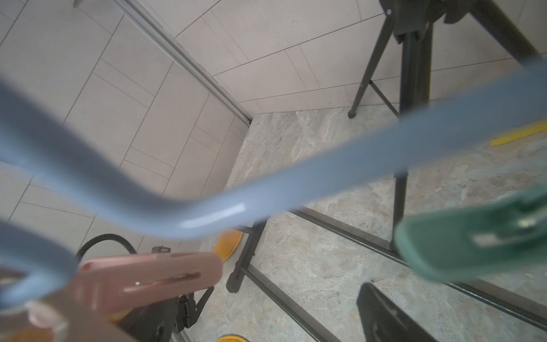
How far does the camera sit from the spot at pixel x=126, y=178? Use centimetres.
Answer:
about 6.4cm
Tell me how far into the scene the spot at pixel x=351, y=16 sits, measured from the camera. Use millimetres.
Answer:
about 314mm
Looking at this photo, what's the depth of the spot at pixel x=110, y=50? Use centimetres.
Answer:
about 46.3cm
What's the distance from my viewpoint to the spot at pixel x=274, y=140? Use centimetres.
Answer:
about 63.4cm
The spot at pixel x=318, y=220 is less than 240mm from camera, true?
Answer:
no
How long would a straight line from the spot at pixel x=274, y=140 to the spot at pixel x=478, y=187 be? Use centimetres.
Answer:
about 47.2cm
